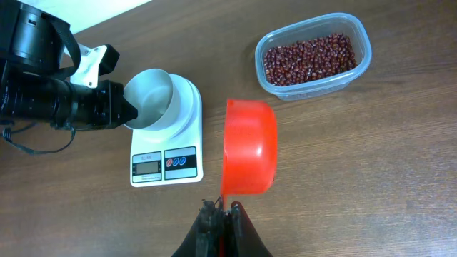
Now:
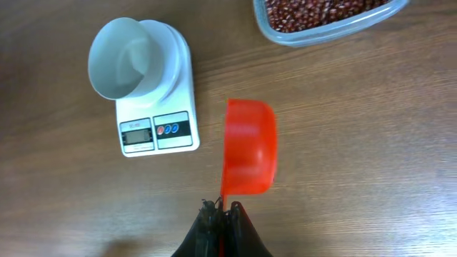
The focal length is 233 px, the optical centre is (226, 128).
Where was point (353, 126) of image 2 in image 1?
[335, 163]
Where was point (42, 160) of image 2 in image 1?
[47, 190]
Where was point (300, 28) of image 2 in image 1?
[290, 84]
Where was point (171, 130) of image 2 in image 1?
[179, 163]
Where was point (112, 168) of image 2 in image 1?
[116, 198]
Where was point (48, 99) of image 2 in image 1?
[67, 134]
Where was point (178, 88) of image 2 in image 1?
[189, 128]
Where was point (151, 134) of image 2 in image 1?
[159, 166]
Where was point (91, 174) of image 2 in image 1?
[95, 204]
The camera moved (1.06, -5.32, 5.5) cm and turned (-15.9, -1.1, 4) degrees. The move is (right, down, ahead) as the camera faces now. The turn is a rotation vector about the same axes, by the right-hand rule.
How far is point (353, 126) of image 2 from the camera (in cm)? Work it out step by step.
In image 1: (335, 163)
Lens distortion: small
Without the rotation = (335, 163) rotated by (15.9, 1.1, -4) degrees = (341, 90)
Parallax in y = 90 - 126 = -36 px
Pixels from centre = 90 - 128 = -38 px
Depth = (focal length * move down - pixels from centre * move ahead) / parallax = (233 * (-5.32) - (-38) * 5.5) / (-36) = (-1239.56 - (-209)) / (-36) = -1030.56 / (-36) = 28.6 cm
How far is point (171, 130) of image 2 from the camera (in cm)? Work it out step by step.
In image 1: (179, 163)
Lens distortion: small
Without the rotation = (179, 163) rotated by (15.9, 1.1, -4) degrees = (184, 101)
Parallax in y = 101 - 130 = -29 px
Pixels from centre = 101 - 128 = -27 px
Depth = (focal length * move down - pixels from centre * move ahead) / parallax = (233 * (-5.32) - (-27) * 5.5) / (-29) = (-1239.56 - (-148.5)) / (-29) = -1091.06 / (-29) = 37.6 cm
